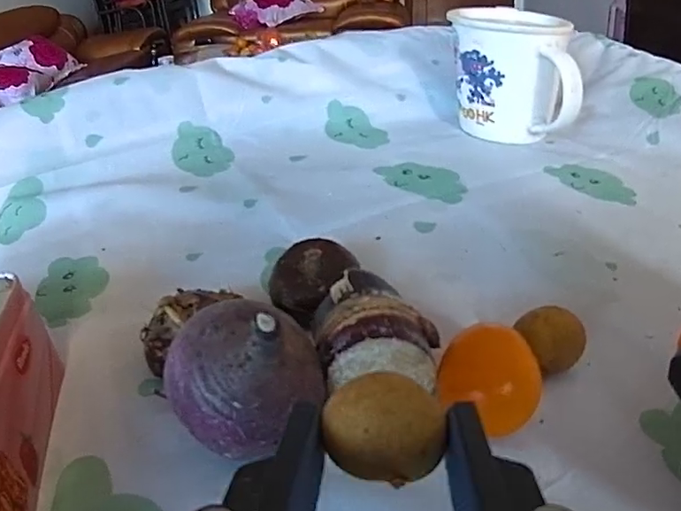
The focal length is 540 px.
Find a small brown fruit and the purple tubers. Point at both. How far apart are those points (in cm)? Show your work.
Small brown fruit: at (548, 338), depth ≈ 19.3 cm
Purple tubers: at (241, 378), depth ≈ 14.8 cm
Offset in the image plane ≈ 10.1 cm
Depth offset = 19.3 − 14.8 = 4.5 cm
Straight-line distance = √(offset in the image plane² + depth offset²) = √(10.1² + 4.5²) = 11.1 cm
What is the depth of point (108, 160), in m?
0.355
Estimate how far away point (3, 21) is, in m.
2.331
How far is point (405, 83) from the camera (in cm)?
44.8
